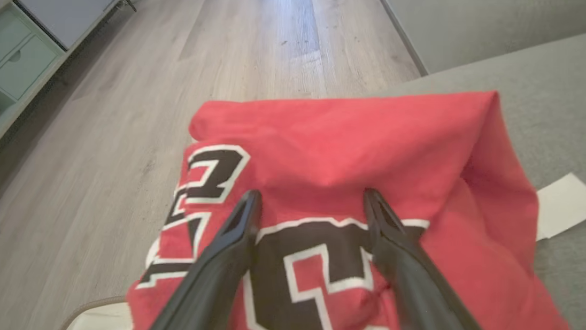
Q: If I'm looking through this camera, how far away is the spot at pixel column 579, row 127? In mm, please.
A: Around 162 millimeters
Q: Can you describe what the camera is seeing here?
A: A piece of red fabric with bold black and white markings fills the lower part of the view, with two dark gripper fingers in front of it. It seems to rest on or against a grey surface. Behind it is a wood-look floor, with pale furniture at the upper left.
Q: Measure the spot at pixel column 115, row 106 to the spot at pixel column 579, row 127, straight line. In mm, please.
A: Around 1592 millimeters
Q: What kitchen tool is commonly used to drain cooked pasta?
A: A colander
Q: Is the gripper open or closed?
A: The gripper is open, with a gap between its two fingers.
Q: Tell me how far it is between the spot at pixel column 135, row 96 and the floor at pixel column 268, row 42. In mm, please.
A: Around 698 millimeters
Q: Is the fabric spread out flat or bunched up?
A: It is loosely bunched or folded over rather than spread out flat.
